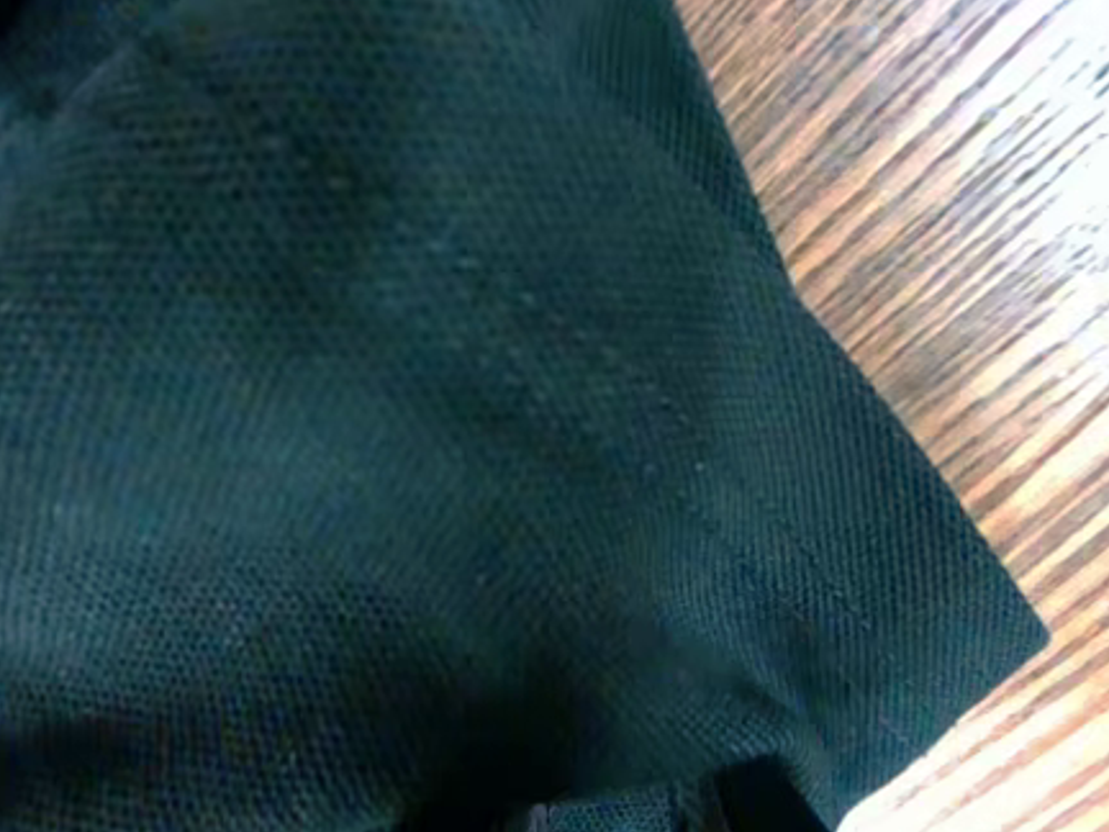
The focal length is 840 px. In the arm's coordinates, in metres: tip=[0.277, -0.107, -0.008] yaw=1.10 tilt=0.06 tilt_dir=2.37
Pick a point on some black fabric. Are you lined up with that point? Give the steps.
Black fabric: at (383, 507)
Going straight down, the gripper lands at: (622, 708)
Gap right in the picture: about -0.022 m
Gap up in the picture: about 0.030 m
Picture right, in the arm's axes = (cos(yaw), sin(yaw)) = (cos(1.10), sin(1.10)) = (0.454, 0.891)
Picture up, in the arm's axes = (-sin(yaw), cos(yaw)) = (-0.891, 0.454)
Move = gap right * picture right + gap up * picture up = -0.022 * (0.454, 0.891) + 0.030 * (-0.891, 0.454) = (-0.037, -0.006) m
Target = tip + move = (0.277, -0.107) + (-0.037, -0.006) = (0.240, -0.113) m
Length of the move = sqrt((-0.037)^2 + (-0.006)^2) = 0.037 m
Lined up (within 0.02 m)? 0.037 >= 0.02, so no
